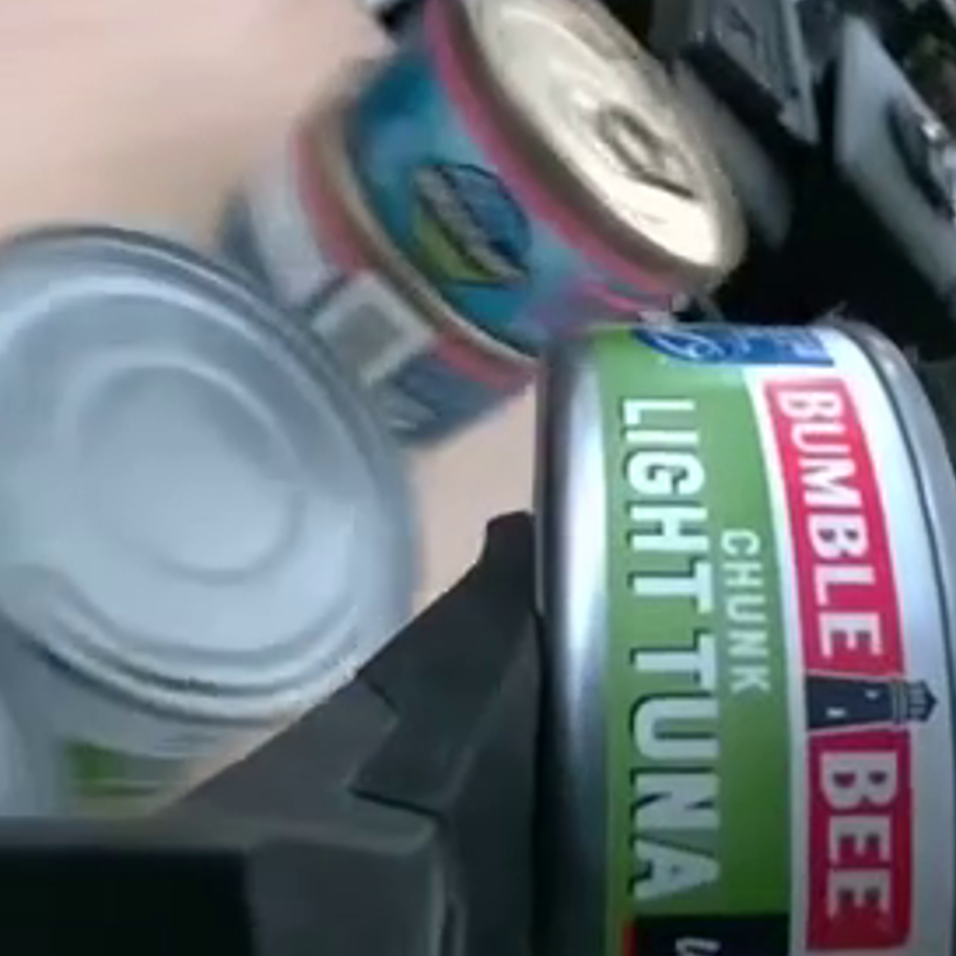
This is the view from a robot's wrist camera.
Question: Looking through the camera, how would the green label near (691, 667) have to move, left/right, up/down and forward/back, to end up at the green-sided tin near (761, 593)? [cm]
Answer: Right 0.5 cm, up 0.5 cm, forward 0.3 cm

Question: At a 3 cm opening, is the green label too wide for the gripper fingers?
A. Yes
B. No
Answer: B

